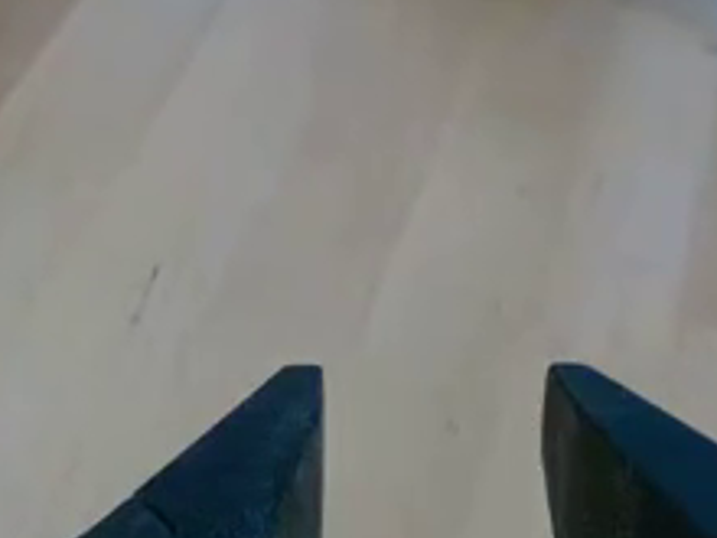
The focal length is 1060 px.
Which is further off, point column 682, row 487 or point column 487, row 8?
point column 487, row 8

Give me the depth of point column 304, row 314. Use millimetres. Digits only.
335

Does point column 190, row 27 sit beyond the 200 mm mark from the camera?
yes

Depth of point column 366, row 213 from the viewer, in millimetres? Digits only.
357

In this photo, does point column 128, row 203 lie less than 600 mm from the point the shot was taken from?
yes

From this vantage point, how far off is point column 47, row 14, in millimetres? Digits only.
373

From point column 304, row 314, how far is point column 487, row 8, in millimetres? Digits only.
155

